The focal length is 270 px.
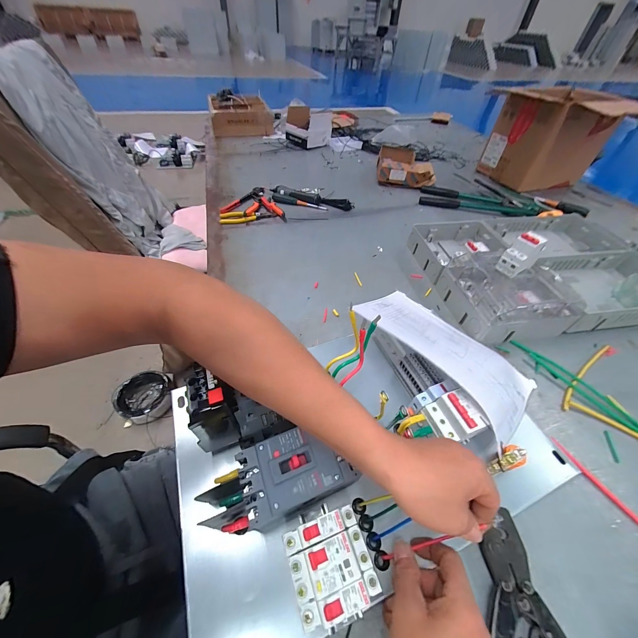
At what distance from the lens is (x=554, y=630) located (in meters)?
0.27

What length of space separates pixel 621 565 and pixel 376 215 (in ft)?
2.72

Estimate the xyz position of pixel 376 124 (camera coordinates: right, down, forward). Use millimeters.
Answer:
(331, -1114, 1542)

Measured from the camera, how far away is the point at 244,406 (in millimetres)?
309

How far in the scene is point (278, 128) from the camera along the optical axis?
1.29 metres

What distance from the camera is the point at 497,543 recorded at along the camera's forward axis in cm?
31.1

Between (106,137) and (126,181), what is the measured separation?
120 millimetres

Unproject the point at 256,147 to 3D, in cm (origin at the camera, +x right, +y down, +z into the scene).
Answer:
(-26.4, -72.4, 113.9)

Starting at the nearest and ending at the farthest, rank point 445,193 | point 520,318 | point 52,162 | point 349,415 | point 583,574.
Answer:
1. point 349,415
2. point 583,574
3. point 520,318
4. point 52,162
5. point 445,193

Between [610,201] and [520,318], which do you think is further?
[610,201]

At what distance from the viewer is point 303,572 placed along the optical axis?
262 millimetres

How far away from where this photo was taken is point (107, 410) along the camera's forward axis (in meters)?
1.04

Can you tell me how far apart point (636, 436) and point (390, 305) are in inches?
16.44

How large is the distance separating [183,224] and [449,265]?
3.211 ft

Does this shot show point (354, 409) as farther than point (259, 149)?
No

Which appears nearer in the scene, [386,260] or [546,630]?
[546,630]

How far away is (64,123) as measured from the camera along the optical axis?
0.67 metres

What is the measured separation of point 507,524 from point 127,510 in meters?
0.50

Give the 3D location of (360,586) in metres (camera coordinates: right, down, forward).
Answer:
(0.037, 0.238, 0.239)

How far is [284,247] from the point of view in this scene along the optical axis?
695 mm

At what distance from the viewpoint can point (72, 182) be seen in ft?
1.99

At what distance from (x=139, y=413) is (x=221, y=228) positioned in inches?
28.16

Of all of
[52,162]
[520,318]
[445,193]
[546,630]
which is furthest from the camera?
[445,193]
